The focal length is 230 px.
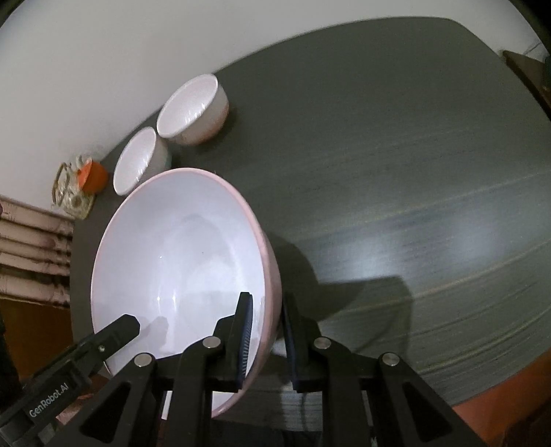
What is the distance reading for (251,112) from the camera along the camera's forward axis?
296 millimetres

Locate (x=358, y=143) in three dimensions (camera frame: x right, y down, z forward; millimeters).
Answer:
(89, -87, 221)

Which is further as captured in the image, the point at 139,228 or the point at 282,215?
the point at 282,215

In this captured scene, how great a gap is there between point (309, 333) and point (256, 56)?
1.477 feet

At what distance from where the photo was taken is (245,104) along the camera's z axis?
1.004ft

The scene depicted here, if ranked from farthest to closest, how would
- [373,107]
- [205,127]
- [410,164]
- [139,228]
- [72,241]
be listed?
[72,241], [205,127], [373,107], [410,164], [139,228]

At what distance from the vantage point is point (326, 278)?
0.196m

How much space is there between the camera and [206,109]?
9.97 inches

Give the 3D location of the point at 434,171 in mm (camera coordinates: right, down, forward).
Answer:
(158, -54, 181)

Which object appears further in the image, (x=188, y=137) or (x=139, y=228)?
(x=188, y=137)

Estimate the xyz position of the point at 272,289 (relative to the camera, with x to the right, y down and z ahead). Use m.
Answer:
(-0.001, 0.028, 0.093)

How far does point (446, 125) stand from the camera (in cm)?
18.4

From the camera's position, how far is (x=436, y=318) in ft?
0.482

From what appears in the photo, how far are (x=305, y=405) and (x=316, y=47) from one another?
496mm

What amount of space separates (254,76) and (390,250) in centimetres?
33.6

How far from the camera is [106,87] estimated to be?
0.319 meters

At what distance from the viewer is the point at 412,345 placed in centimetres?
14.8

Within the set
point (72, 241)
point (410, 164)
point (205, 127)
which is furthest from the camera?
point (72, 241)

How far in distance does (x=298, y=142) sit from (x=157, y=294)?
0.215 meters

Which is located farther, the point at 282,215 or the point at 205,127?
the point at 205,127

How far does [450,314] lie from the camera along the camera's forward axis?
0.467 ft

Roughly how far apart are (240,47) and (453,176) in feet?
1.360

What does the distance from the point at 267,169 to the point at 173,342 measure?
0.203 meters
